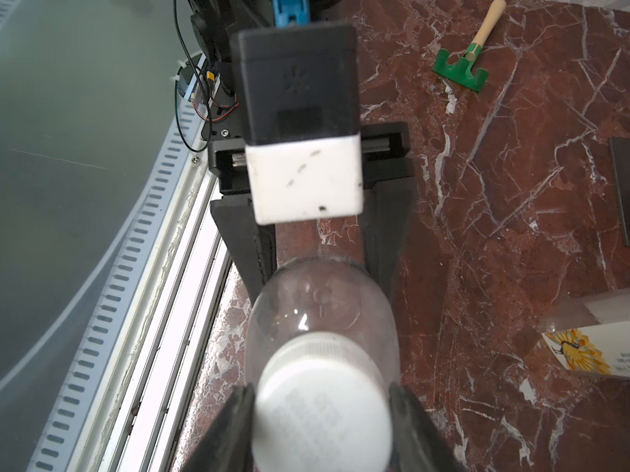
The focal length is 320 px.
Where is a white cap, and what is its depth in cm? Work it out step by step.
Pixel: (321, 417)
Edge pixels: (254, 416), (389, 416)
Span in pixels = 389 - 254 = 135 px
True span ≈ 3.6 cm
Distance from the camera = focal length * true span / span in pixels = 320 * 3.6 / 135 = 8.5 cm
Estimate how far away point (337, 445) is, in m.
0.085
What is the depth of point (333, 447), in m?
0.086
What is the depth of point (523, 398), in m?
0.329
